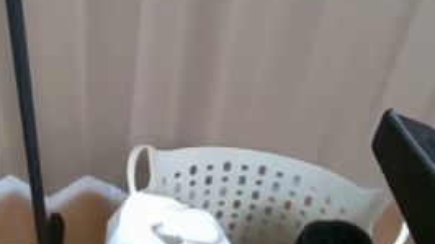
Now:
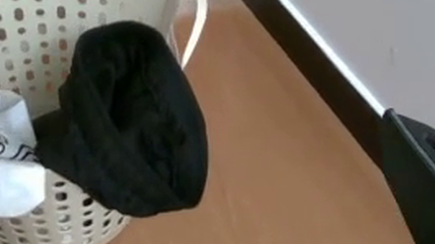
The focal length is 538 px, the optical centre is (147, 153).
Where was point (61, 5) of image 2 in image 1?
[277, 182]
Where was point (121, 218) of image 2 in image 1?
out of view
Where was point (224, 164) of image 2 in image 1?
out of view
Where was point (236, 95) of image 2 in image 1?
out of view
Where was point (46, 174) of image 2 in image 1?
out of view
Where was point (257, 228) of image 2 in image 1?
out of view
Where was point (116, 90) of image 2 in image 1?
out of view
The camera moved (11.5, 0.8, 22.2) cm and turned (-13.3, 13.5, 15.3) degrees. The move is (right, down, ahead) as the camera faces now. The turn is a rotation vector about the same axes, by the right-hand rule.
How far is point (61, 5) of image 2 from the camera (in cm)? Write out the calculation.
In image 1: (277, 182)
Lens distortion: small
With the camera's turn undone = (277, 182) rotated by (13.3, -13.5, -15.3) degrees = (136, 39)
Disparity in x = 136 - 61 = 75 px
Pixels from centre = 136 - 147 = -11 px
Depth = (focal length × move right - pixels from centre × move ahead) / disparity = (538 × 11.5 - (-11) × 22.2) / 75 = (6187 - (-244.2)) / 75 = 6431.2 / 75 = 85.7 cm
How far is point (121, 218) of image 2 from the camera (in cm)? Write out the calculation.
In image 1: out of view, so can't triangulate
Depth by eye ≈ 83.4 cm
